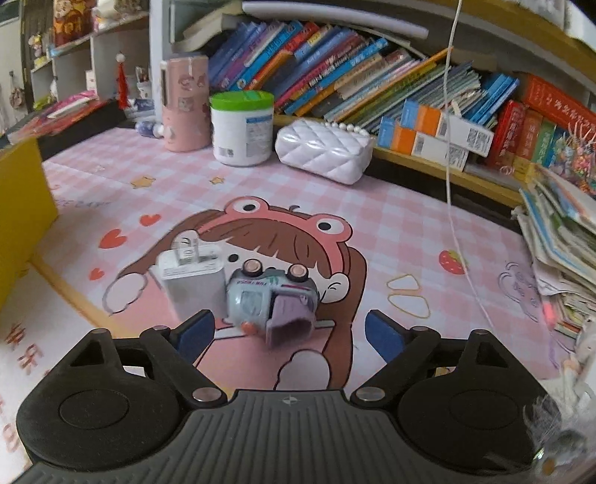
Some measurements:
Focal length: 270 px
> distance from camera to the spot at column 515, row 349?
Around 0.178 m.
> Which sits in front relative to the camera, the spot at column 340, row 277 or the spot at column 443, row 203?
The spot at column 340, row 277.
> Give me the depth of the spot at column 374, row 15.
Around 0.306 m.
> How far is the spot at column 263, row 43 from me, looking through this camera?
Around 0.422 m.
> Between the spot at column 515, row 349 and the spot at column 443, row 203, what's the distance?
Around 0.247 m.
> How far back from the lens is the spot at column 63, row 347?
Around 0.157 m.
